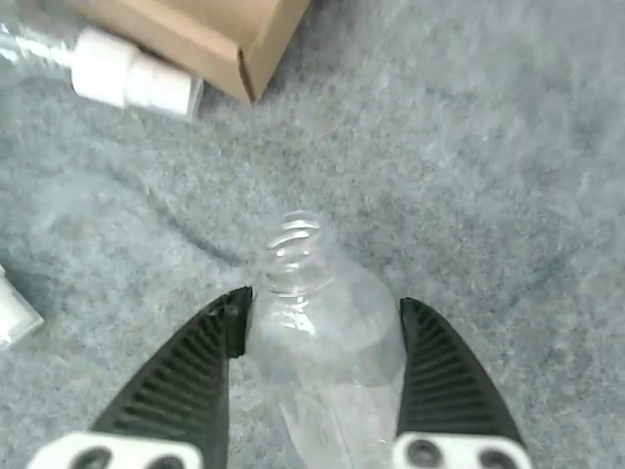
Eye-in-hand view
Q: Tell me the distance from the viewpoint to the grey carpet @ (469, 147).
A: 17.8 centimetres
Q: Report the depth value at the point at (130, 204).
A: 17.6 centimetres
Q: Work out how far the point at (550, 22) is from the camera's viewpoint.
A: 17.5 centimetres
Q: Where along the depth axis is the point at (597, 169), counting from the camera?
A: 18.0 centimetres
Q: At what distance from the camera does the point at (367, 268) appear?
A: 18.1 centimetres
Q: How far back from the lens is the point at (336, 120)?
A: 17.6 centimetres
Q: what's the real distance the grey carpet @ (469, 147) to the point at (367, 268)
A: 6.4 centimetres
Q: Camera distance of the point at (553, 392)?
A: 18.7 centimetres
